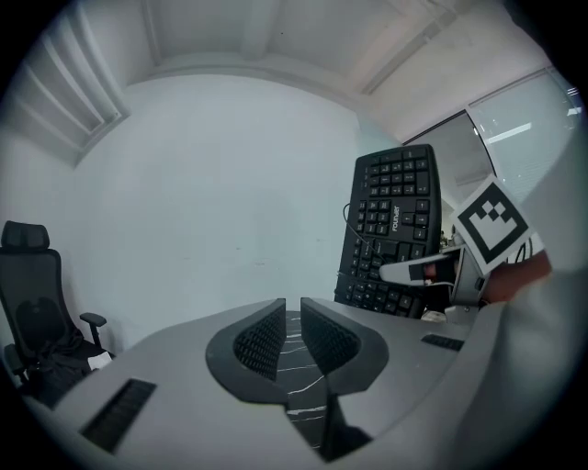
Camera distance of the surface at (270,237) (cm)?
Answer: About 76.0 centimeters
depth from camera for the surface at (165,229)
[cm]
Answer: About 58.8 centimeters
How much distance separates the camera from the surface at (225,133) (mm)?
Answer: About 720 millimeters
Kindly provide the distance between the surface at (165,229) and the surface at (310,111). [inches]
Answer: About 52.3 inches
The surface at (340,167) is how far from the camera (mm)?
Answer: About 957 millimeters
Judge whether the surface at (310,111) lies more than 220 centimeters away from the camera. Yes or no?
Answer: No
